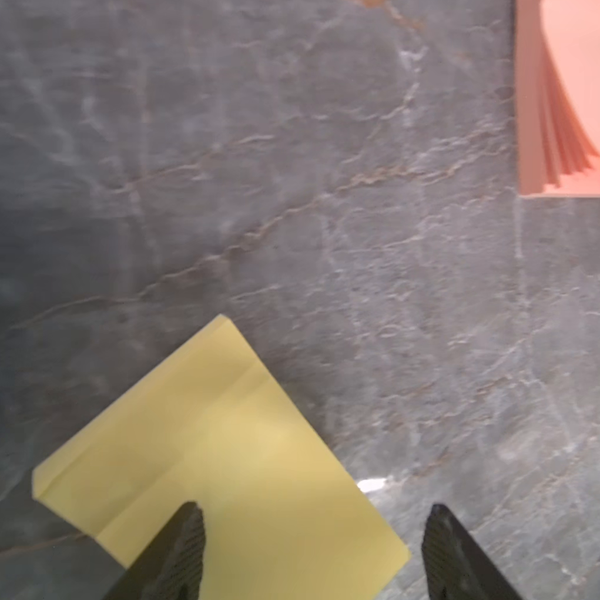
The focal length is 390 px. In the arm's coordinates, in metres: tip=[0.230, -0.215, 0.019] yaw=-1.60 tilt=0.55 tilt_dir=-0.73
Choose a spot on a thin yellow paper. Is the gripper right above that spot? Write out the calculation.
Thin yellow paper: pixel (208, 436)
Spot straight below the gripper: (291, 503)
Gap right in the image ≈ -0.021 m
Gap up in the image ≈ 0.019 m
Image right, in the arm's axes = (cos(yaw), sin(yaw)) = (cos(-1.60), sin(-1.60)) = (-0.029, -1.000)
Image up, in the arm's axes = (-sin(yaw), cos(yaw)) = (1.000, -0.029)
Move = gap right × image right + gap up × image up = -0.021 × (-0.029, -1.000) + 0.019 × (1.000, -0.029) = (0.020, 0.020) m
Goal = tip + move = (0.230, -0.215) + (0.020, 0.020) = (0.250, -0.195) m
Length of the move = √(0.020² + 0.020²) = 0.028 m
Lined up (within 0.02 m)? 0.028 ≥ 0.02, so no
